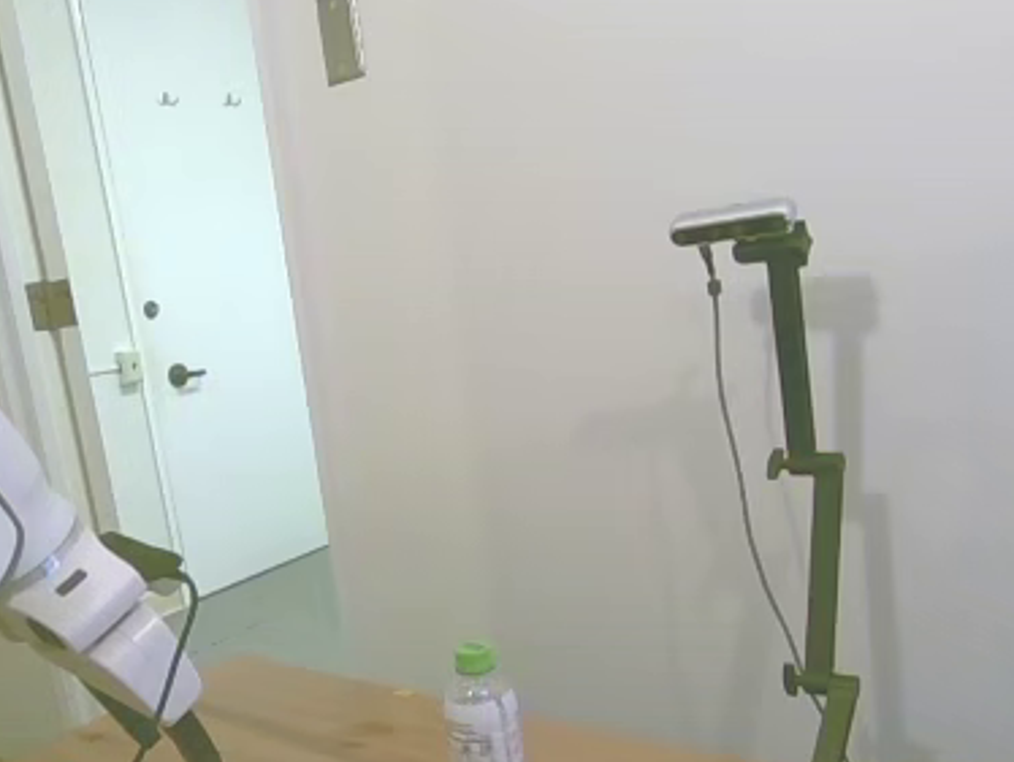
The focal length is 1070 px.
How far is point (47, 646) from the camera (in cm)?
69.2
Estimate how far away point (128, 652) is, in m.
0.684
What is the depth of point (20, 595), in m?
0.686
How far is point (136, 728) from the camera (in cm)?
85.4
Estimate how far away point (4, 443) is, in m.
0.666
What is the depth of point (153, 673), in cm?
69.2
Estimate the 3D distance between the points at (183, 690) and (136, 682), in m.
0.034
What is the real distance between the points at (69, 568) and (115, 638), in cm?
5.7
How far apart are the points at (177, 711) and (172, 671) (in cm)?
2.9
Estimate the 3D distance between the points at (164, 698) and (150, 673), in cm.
2.0
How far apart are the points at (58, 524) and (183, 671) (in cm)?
12.6
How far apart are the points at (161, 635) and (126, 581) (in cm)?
4.2
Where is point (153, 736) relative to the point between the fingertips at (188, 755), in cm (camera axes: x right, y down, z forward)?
-3.3, -1.1, 2.3
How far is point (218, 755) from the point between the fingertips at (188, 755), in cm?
5.3
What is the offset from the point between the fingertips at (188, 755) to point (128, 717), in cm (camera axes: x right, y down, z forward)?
-4.8, -2.9, 0.4
